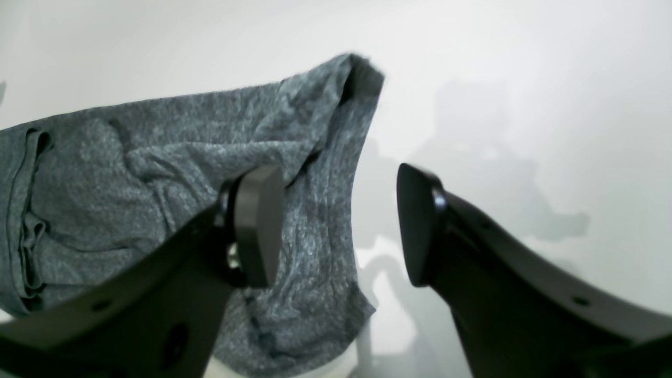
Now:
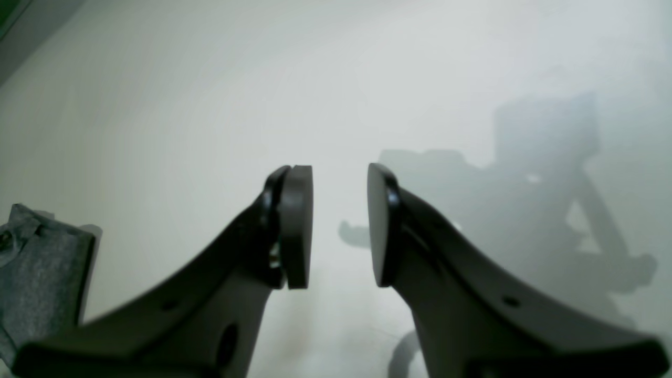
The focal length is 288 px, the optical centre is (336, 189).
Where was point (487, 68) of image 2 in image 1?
[476, 76]
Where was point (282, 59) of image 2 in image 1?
[274, 19]
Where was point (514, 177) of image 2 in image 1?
[482, 179]
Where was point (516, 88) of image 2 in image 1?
[497, 100]
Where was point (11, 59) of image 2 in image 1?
out of view
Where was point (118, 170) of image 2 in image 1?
[60, 111]
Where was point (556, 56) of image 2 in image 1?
[534, 77]
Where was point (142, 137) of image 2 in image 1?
[92, 76]
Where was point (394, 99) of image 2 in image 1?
[388, 88]
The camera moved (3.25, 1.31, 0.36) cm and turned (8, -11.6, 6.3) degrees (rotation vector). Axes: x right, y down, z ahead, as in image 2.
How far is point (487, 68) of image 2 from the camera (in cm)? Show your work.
Match in image 1: (476, 76)
Lens distortion: small
Without the rotation = (476, 76) rotated by (-8, 11.6, -6.3) degrees = (534, 91)
Shift in x = 534 - 487 = 47 px
Pixels from centre = 534 - 336 = 198 px
Depth = (focal length * move right - pixels from centre * move ahead) / shift = (288 * 3.25 - 198 * 0.36) / 47 = (936 - 71.28) / 47 = 864.72 / 47 = 18.4 cm
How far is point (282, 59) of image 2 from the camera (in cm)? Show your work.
Match in image 1: (274, 19)
Lens distortion: small
Without the rotation = (274, 19) rotated by (-8, 11.6, -6.3) degrees = (321, 77)
Shift in x = 321 - 282 = 39 px
Pixels from centre = 321 - 336 = -15 px
Depth = (focal length * move right - pixels from centre * move ahead) / shift = (288 * 3.25 - (-15) * 0.36) / 39 = (936 - (-5.4)) / 39 = 941.4 / 39 = 24.1 cm
